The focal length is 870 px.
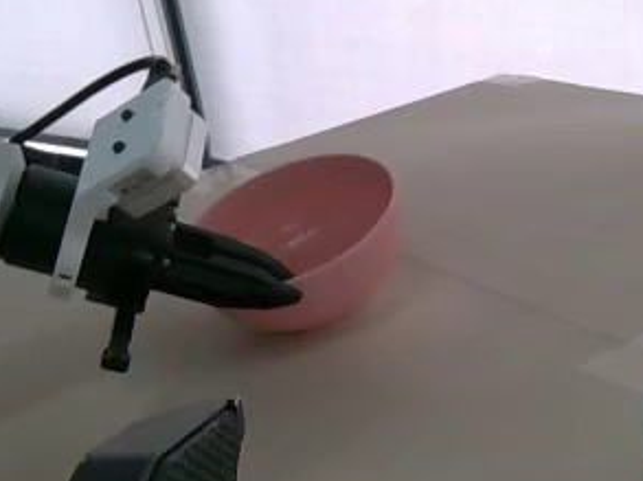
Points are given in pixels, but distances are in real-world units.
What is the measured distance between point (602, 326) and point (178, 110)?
0.762ft

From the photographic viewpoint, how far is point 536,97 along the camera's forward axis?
0.830m

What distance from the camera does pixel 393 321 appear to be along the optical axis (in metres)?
0.467

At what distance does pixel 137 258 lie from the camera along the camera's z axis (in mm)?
399

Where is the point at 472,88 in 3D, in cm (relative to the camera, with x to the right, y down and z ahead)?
(15.4, -15.2, 88.4)

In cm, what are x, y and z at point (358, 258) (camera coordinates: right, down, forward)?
(2.0, 0.9, 44.5)

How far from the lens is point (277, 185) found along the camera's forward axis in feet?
1.788

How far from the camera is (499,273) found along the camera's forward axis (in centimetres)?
50.6

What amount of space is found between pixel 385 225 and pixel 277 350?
0.086 metres

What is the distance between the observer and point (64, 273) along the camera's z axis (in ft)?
1.279

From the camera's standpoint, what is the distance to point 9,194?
0.388 meters

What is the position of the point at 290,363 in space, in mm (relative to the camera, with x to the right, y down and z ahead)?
(-15, 63, 439)

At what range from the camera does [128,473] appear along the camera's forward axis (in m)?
0.076

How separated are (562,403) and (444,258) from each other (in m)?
0.171

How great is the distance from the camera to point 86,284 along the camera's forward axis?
0.399 meters
